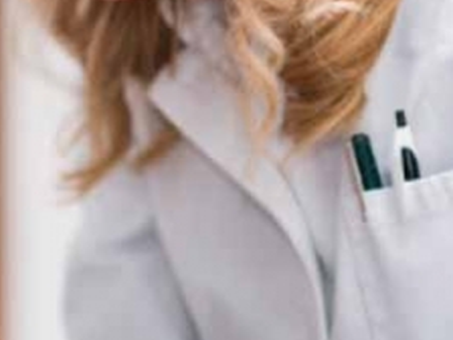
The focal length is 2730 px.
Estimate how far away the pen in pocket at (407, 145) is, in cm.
131.0
